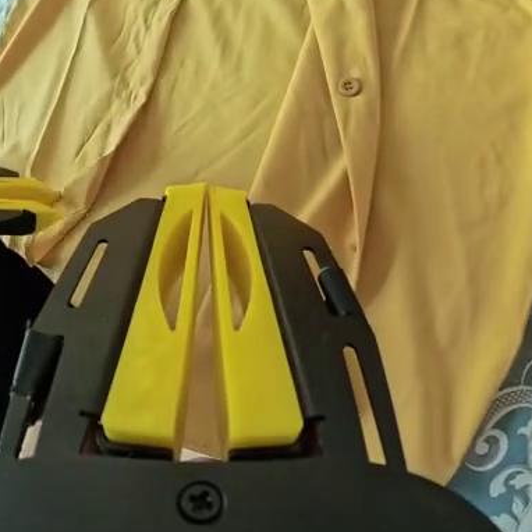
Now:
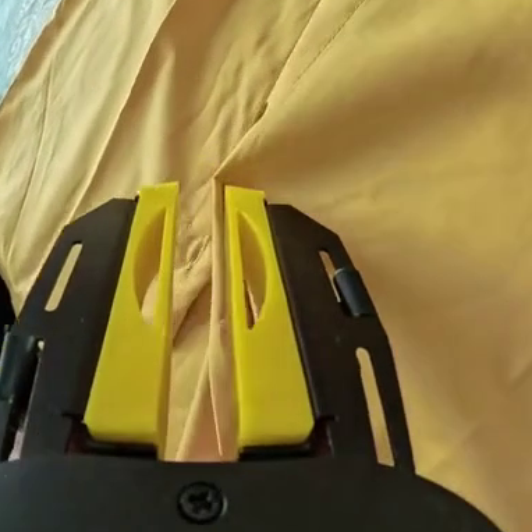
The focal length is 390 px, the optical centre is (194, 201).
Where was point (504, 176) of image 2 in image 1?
[281, 23]
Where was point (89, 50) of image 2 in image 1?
[37, 52]
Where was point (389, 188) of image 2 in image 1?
[230, 49]
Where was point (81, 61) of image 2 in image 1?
[31, 60]
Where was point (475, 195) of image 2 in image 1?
[270, 36]
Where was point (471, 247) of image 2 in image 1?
[275, 56]
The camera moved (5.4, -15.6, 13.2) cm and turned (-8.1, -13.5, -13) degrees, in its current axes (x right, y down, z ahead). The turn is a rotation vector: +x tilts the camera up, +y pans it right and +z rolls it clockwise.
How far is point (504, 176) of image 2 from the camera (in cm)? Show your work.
In image 1: (281, 23)
Lens distortion: too large to triangulate
Estimated depth: about 13.0 cm
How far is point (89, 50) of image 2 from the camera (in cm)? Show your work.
In image 1: (37, 52)
Lens distortion: too large to triangulate
Estimated depth: about 33.5 cm
